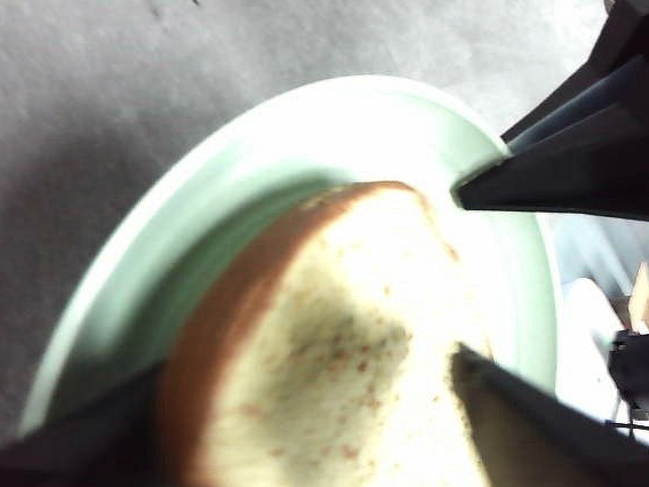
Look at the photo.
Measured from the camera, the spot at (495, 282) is 209mm away.
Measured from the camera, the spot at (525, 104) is 456mm away.
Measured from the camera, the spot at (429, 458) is 130mm away.
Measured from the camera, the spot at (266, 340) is 92mm away.
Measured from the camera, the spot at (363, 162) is 158mm away.
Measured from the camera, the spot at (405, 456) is 124mm away.
